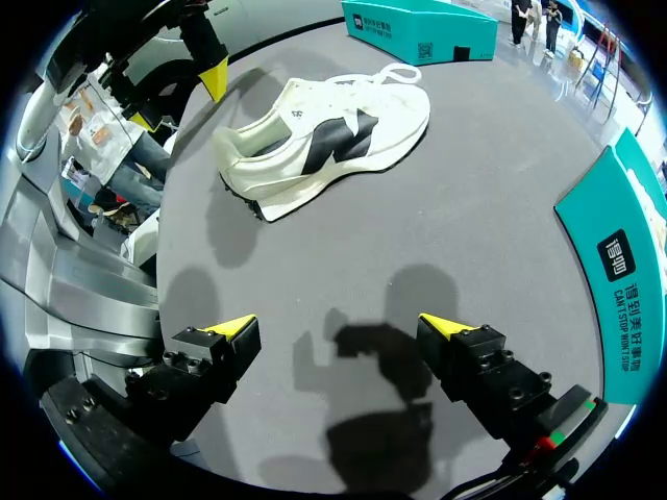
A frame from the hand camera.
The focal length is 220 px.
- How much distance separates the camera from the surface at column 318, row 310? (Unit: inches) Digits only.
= 8.7
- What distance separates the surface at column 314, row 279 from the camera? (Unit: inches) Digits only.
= 9.2
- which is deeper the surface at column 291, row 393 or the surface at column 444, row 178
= surface at column 444, row 178
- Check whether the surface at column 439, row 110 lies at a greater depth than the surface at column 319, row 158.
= Yes.
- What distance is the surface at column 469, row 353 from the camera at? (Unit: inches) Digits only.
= 2.5
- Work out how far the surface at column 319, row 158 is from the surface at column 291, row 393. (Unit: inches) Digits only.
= 10.0
